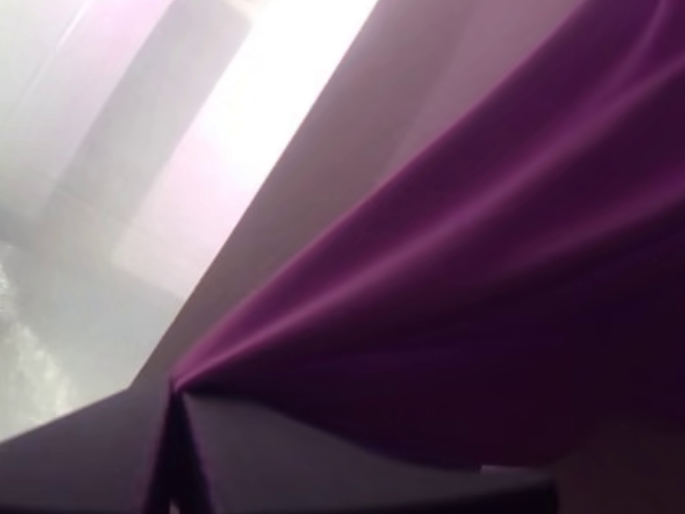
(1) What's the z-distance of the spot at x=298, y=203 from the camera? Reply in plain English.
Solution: 47.2 cm, roughly.
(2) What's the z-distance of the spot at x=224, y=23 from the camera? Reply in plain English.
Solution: 55.7 cm, roughly.
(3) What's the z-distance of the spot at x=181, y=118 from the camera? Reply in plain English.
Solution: 56.6 cm, roughly.
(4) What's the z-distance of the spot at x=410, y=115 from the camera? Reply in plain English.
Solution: 43.5 cm, roughly.
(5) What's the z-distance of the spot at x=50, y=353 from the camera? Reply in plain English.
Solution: 56.9 cm, roughly.
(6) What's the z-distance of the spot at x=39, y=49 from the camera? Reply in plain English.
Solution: 45.0 cm, roughly.
